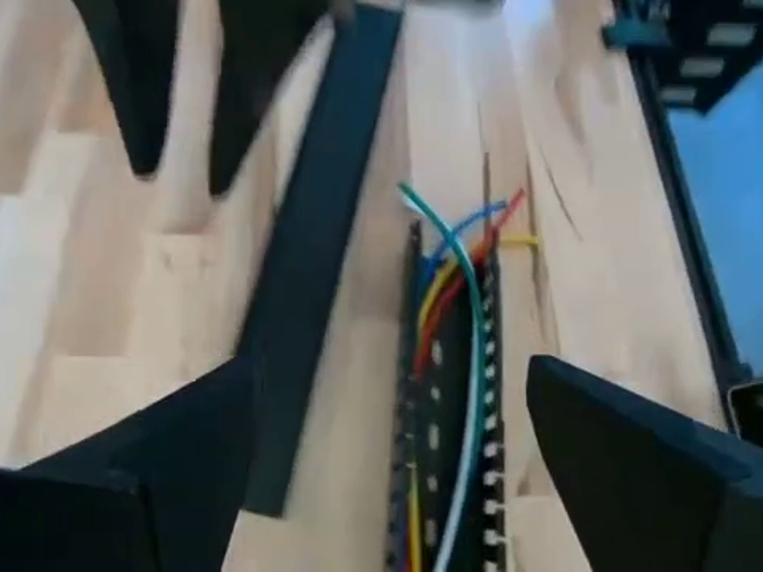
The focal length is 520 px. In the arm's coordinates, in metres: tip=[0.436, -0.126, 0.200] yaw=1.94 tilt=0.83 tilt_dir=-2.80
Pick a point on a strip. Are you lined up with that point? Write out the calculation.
Strip: pixel (301, 272)
Going straight down, the gripper lands at: (363, 488)
Error right in the image ~ -0.038 m
Error up in the image ~ 0.128 m
Image right, in the arm's axes = (cos(yaw), sin(yaw)) = (cos(1.94), sin(1.94)) = (-0.361, 0.933)
Image up, in the arm's axes = (-sin(yaw), cos(yaw)) = (-0.933, -0.361)
Move = error right * image right + error up * image up = -0.038 * (-0.361, 0.933) + 0.128 * (-0.933, -0.361) = (-0.106, -0.082) m
Target = tip + move = (0.436, -0.126) + (-0.106, -0.082) = (0.330, -0.208) m
Length of the move = sqrt((-0.106)**2 + (-0.082)**2) = 0.134 m
Lined up (within 0.02 m)? 0.134 >= 0.02, so no
